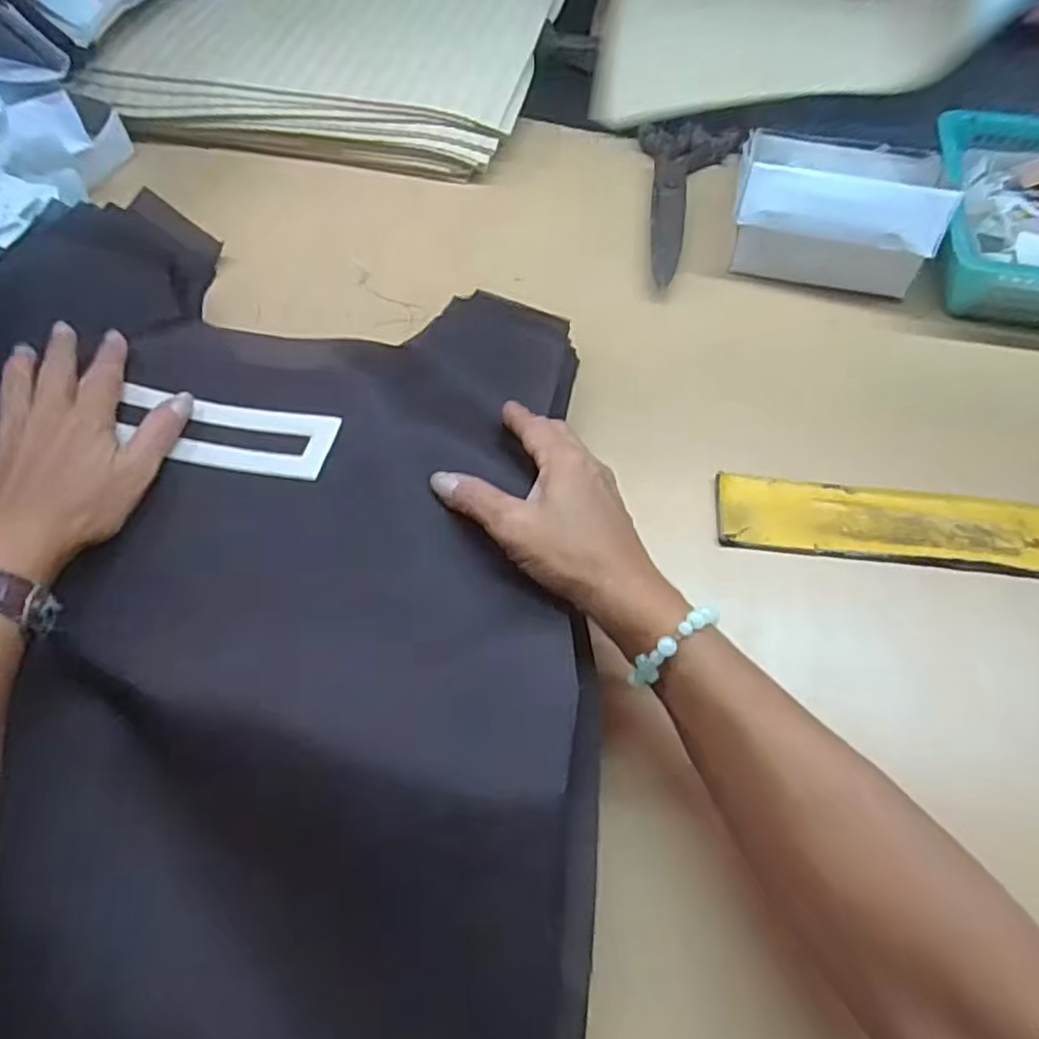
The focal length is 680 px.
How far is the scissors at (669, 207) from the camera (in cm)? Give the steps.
Opposite edges: (741, 128), (658, 292)
Physical span across the view ≈ 14.3 cm
Apparent span = √((741 − 658)² + (292 − 128)²) = 184 px
Distance from the camera = focal length × physical span ÷ apparent span = 680 × 14.3 ÷ 184 = 52.8 cm
